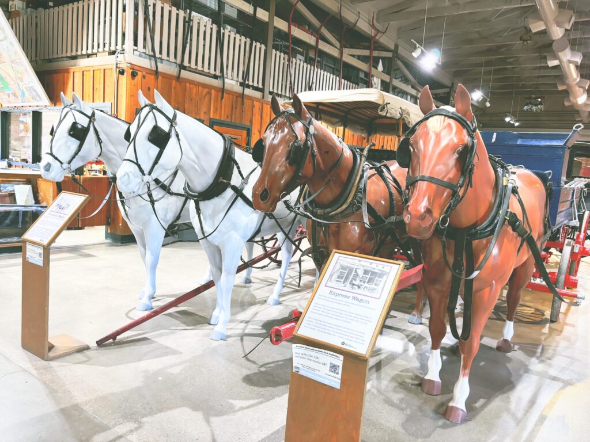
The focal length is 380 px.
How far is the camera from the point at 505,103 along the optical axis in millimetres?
19984

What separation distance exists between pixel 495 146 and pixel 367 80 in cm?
967

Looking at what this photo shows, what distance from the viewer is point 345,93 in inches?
162

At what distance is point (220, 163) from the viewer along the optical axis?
3.18 m

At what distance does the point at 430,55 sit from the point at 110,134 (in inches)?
296

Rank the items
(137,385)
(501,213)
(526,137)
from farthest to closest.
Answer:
(526,137) → (137,385) → (501,213)

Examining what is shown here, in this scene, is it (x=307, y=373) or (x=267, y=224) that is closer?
(x=307, y=373)

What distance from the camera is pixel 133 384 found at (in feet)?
8.75

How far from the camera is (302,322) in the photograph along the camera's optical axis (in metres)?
1.43

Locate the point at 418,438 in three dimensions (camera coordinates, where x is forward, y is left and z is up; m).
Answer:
(2.26, -0.73, -1.30)

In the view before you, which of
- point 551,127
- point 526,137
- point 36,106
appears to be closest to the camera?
point 526,137

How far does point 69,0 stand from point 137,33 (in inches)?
141

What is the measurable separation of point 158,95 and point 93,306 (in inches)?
95.5

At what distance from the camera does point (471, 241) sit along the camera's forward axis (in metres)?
2.09

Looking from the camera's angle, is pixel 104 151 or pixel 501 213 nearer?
pixel 501 213

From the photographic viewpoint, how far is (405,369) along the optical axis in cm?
313

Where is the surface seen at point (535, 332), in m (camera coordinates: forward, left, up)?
(4.06, -2.57, -1.20)

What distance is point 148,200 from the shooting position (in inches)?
152

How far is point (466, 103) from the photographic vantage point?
1.77 meters

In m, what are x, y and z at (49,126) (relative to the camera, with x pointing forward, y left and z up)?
(8.12, 5.25, 2.03)

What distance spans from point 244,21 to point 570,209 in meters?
8.34

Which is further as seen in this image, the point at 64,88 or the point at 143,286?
the point at 64,88

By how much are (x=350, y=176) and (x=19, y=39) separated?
9.54 meters
